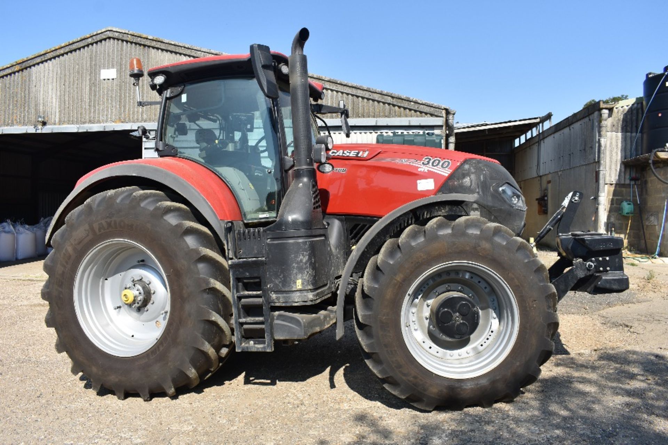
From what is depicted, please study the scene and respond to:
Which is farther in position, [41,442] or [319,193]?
[319,193]

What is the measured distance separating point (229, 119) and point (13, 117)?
1213 cm

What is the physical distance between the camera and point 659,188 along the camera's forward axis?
1153cm

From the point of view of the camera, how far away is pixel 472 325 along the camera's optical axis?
128 inches

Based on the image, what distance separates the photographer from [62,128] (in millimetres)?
12633

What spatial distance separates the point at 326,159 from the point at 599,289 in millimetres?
2194

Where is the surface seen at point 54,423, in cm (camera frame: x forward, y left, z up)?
(311, 177, -128)

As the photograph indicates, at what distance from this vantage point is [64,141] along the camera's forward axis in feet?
55.0

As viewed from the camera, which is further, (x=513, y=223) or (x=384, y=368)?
(x=513, y=223)

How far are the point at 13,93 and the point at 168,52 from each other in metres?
4.45

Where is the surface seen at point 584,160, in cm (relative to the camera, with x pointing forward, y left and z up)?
(1343, -685, 170)

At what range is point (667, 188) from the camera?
11.3m

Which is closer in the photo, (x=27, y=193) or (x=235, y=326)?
(x=235, y=326)

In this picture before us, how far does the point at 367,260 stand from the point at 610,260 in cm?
176

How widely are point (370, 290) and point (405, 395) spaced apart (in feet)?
2.27

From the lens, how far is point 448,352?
10.9 feet

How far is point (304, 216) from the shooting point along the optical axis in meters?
3.34

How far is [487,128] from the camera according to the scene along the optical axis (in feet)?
52.0

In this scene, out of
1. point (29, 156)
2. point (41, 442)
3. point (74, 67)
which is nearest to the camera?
point (41, 442)

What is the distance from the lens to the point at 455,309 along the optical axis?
3.23 meters

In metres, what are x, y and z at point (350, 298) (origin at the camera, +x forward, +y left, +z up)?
(3.69, -0.12, -0.57)

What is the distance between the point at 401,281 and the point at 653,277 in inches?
286

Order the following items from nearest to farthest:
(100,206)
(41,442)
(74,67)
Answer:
(41,442)
(100,206)
(74,67)
